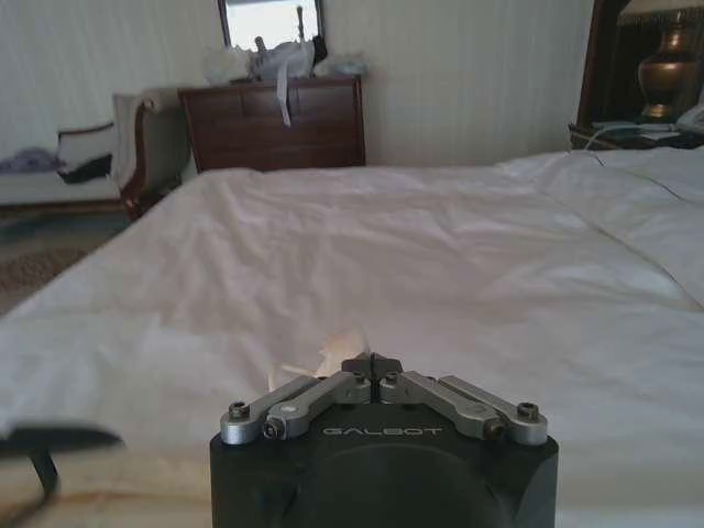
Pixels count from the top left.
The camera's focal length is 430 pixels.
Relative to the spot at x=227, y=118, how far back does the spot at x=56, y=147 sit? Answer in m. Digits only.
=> 0.62
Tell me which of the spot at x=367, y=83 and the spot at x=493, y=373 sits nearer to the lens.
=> spot at x=493, y=373
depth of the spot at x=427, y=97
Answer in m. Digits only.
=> 3.17
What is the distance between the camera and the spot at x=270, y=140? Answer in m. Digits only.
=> 2.86
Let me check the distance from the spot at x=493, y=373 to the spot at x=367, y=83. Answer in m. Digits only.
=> 3.05
